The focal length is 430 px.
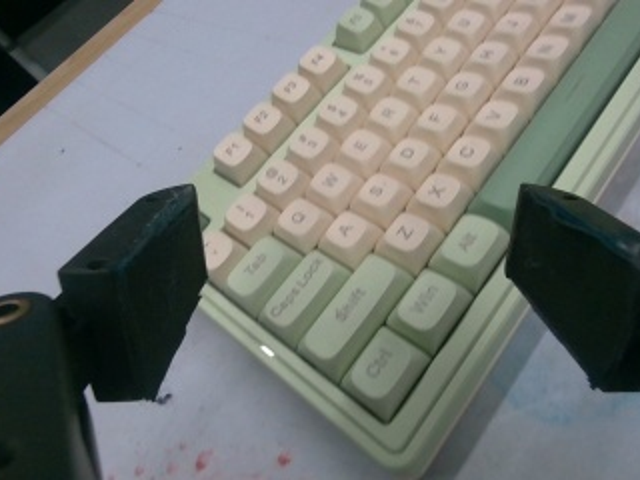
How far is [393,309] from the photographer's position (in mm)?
136

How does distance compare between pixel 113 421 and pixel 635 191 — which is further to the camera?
pixel 113 421

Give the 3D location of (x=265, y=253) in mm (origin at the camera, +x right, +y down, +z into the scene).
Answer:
(-19, 5, 155)

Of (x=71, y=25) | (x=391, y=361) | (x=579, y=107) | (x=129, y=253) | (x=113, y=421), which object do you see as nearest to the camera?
(x=129, y=253)

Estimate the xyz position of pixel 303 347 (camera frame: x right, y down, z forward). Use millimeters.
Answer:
(-5, 33, 136)

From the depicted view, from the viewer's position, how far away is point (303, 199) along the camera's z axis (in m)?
0.16

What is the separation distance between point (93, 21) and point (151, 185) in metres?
1.51

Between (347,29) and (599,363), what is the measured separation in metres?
0.17

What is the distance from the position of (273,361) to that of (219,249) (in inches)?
1.81

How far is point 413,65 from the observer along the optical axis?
185 mm

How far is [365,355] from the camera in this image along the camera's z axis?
127 mm

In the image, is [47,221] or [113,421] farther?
[47,221]

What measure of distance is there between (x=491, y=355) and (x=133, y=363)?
10.2 cm

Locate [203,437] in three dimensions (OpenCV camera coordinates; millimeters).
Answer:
(-43, 73, 161)

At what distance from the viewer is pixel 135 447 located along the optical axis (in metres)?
0.17

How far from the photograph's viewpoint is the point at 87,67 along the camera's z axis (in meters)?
0.38

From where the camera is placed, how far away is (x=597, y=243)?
7.6 cm

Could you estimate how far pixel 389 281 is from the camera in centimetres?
13.5

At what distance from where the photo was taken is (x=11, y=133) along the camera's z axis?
36.6 cm

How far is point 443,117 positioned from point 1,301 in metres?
0.14

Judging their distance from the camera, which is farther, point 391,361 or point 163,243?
point 391,361

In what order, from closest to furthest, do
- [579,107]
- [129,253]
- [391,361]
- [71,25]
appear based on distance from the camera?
1. [129,253]
2. [391,361]
3. [579,107]
4. [71,25]

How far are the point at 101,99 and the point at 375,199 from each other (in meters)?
0.27
